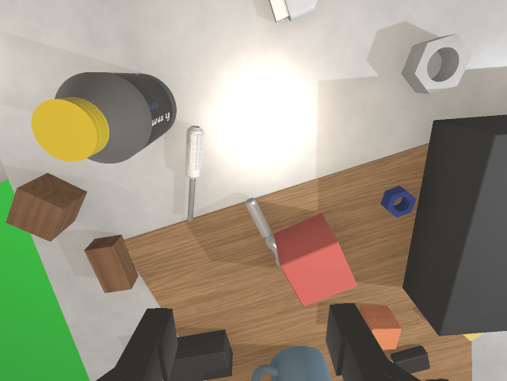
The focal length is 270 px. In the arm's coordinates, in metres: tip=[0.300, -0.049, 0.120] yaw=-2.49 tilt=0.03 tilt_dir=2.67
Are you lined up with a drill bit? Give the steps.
Drill bit: pixel (262, 225)
Spot straight below the gripper: (247, 179)
Offset right in the picture ≈ 0.015 m
Offset up in the picture ≈ -0.045 m
Picture right, in the arm's axes = (cos(yaw), sin(yaw)) = (cos(-2.49), sin(-2.49)) = (-0.795, -0.606)
Picture up, in the arm's axes = (-sin(yaw), cos(yaw)) = (0.606, -0.795)
Move = offset right * picture right + offset up * picture up = 0.015 * (-0.795, -0.606) + (-0.045) * (0.606, -0.795) = (-0.039, 0.027) m
Goal = tip + move = (0.300, -0.049) + (-0.039, 0.027) = (0.261, -0.022) m
Length of the move = sqrt((-0.039)^2 + 0.027^2) = 0.047 m
Lined up (within 0.02 m)? 0.047 >= 0.02, so no
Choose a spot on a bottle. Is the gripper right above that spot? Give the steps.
Bottle: pixel (104, 117)
Spot straight below the gripper: (247, 179)
Offset right in the picture ≈ -0.074 m
Offset up in the picture ≈ 0.075 m
Picture right, in the arm's axes = (cos(yaw), sin(yaw)) = (cos(-2.49), sin(-2.49)) = (-0.795, -0.606)
Picture up, in the arm's axes = (-sin(yaw), cos(yaw)) = (0.606, -0.795)
Move = offset right * picture right + offset up * picture up = -0.074 * (-0.795, -0.606) + 0.075 * (0.606, -0.795) = (0.104, -0.015) m
Goal = tip + move = (0.300, -0.049) + (0.104, -0.015) = (0.404, -0.064) m
Length of the move = sqrt(0.104^2 + (-0.015)^2) = 0.105 m
Lined up (within 0.02 m)? 0.105 >= 0.02, so no
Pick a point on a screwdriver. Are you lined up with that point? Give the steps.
Screwdriver: pixel (193, 162)
Spot straight below the gripper: (247, 179)
Offset right in the picture ≈ -0.048 m
Offset up in the picture ≈ 0.023 m
Picture right, in the arm's axes = (cos(yaw), sin(yaw)) = (cos(-2.49), sin(-2.49)) = (-0.795, -0.606)
Picture up, in the arm's axes = (-sin(yaw), cos(yaw)) = (0.606, -0.795)
Move = offset right * picture right + offset up * picture up = -0.048 * (-0.795, -0.606) + 0.023 * (0.606, -0.795) = (0.052, 0.011) m
Goal = tip + move = (0.300, -0.049) + (0.052, 0.011) = (0.352, -0.038) m
Length of the move = sqrt(0.052^2 + 0.011^2) = 0.053 m
Lined up (within 0.02 m)? 0.053 >= 0.02, so no
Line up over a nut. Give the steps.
Nut: pixel (400, 206)
Spot straight below the gripper: (247, 179)
Offset right in the picture ≈ 0.156 m
Offset up in the picture ≈ -0.030 m
Picture right, in the arm's axes = (cos(yaw), sin(yaw)) = (cos(-2.49), sin(-2.49)) = (-0.795, -0.606)
Picture up, in the arm's axes = (-sin(yaw), cos(yaw)) = (0.606, -0.795)
Move = offset right * picture right + offset up * picture up = 0.156 * (-0.795, -0.606) + (-0.030) * (0.606, -0.795) = (-0.142, -0.071) m
Goal = tip + move = (0.300, -0.049) + (-0.142, -0.071) = (0.158, -0.120) m
Length of the move = sqrt((-0.142)^2 + (-0.071)^2) = 0.159 m
Already lined up (within 0.02 m)? 0.159 >= 0.02, so no
